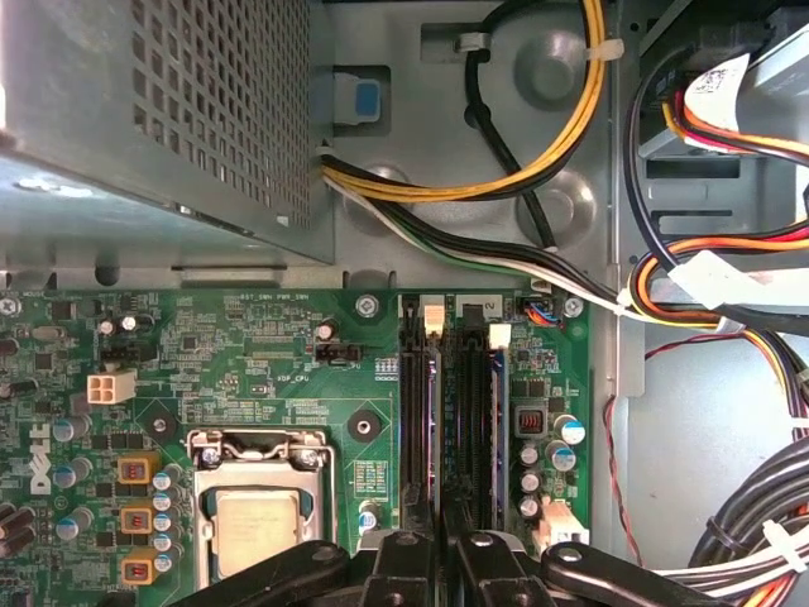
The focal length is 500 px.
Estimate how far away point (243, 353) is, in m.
0.181
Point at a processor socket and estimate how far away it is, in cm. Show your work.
Location: (262, 496)
Edges: (195, 509), (334, 500)
Size in pixels = sqrt((334 - 195)**2 + (509 - 500)**2) = 139 px
Physical size ~ 4.9 cm
Depth = focal length * physical size / size in pixels = 500 * 4.9 / 139 = 17.6 cm
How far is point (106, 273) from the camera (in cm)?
18.6
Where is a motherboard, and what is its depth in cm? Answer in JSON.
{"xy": [195, 433], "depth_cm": 17.9}
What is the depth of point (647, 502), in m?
0.193
